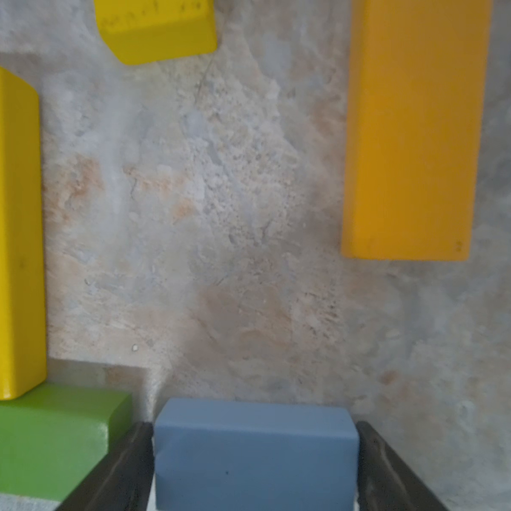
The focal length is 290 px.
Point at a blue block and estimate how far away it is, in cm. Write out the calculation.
Position in the image: (248, 456)
Opposite edges: (155, 454), (357, 454)
Size in pixels = 357 − 155 = 202 px
Physical size ≈ 5.8 cm
Depth = focal length × physical size / size in pixels = 290 × 5.8 / 202 = 8.3 cm
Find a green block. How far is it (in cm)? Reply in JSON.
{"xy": [24, 446], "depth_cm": 9.2}
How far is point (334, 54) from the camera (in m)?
0.086
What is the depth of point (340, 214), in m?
0.090
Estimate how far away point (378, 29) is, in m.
0.072
